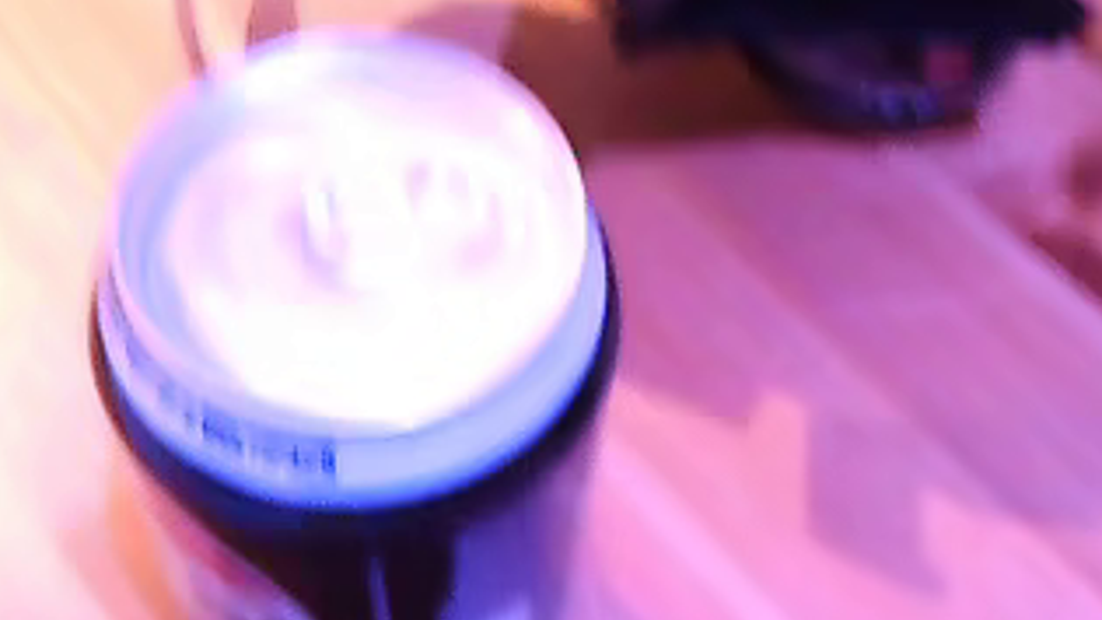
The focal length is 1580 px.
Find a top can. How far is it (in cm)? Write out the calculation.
Location: (355, 281)
Endpoints: (106, 269), (603, 269)
Size in the image = 603 − 106 = 497 px
True size ≈ 5.6 cm
Depth = focal length × true size ÷ size in the image = 1580 × 5.6 ÷ 497 = 17.8 cm
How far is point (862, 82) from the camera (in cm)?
31.6
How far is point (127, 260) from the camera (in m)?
0.178
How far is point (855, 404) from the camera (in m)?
0.297
